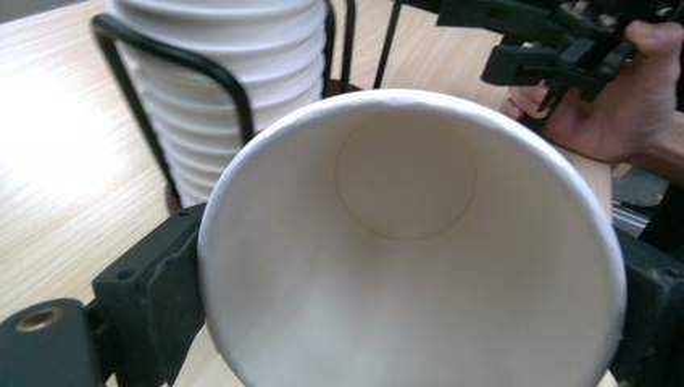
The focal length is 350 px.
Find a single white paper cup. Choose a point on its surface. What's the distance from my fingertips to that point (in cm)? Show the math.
Where the fingertips would meet: at (372, 217), depth ~ 11.4 cm
Single white paper cup: at (404, 266), depth ~ 10.9 cm
Ahead = object depth - fingertip depth = 10.9 - 11.4 = -0.5 cm
Right of the fingertips ~ 1.0 cm
Down from the fingertips ~ 1.5 cm
Total distance = sqrt(ahead**2 + right**2 + down**2) = sqrt((-0.5)**2 + 1.0**2 + 1.5**2) = 1.9 cm
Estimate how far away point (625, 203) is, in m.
1.183
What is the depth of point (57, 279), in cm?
19.1
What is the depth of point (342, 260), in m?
0.105
